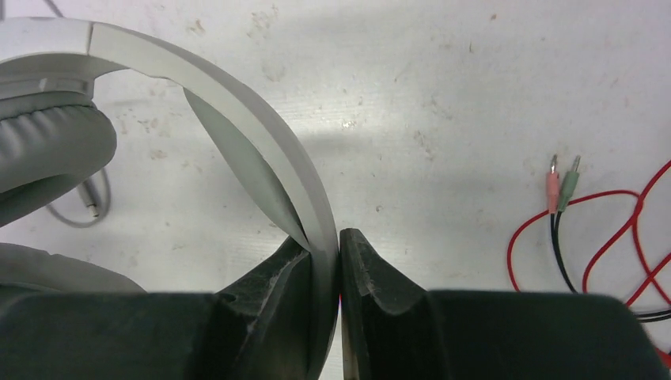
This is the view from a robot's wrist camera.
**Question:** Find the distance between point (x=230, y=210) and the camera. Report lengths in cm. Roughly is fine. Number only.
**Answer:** 35

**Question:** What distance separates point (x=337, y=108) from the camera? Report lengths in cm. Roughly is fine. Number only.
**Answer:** 31

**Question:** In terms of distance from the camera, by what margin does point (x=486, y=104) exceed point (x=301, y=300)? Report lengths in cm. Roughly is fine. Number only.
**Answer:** 20

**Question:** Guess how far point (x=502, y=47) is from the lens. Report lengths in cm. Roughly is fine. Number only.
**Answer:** 28

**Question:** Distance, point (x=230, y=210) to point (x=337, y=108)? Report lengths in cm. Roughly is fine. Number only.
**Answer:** 15

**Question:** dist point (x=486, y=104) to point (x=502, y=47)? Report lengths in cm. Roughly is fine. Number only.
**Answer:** 5

